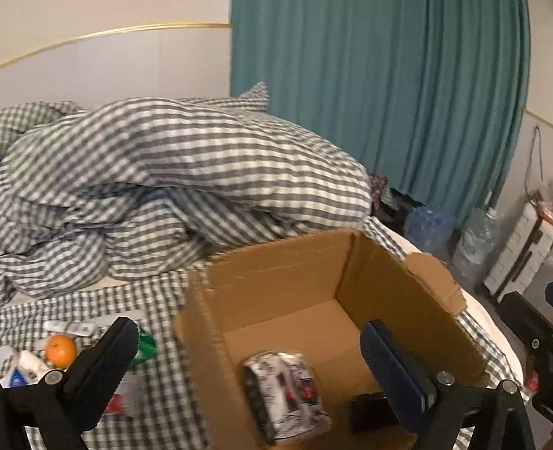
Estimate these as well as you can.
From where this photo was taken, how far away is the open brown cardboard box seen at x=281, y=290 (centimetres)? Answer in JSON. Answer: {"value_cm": 39.0}
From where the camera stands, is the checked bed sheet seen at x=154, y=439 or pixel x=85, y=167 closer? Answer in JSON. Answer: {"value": "checked bed sheet seen at x=154, y=439"}
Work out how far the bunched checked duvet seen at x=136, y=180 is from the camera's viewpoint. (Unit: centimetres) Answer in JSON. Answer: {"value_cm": 37.6}
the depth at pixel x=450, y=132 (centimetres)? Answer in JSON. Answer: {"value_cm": 173.2}
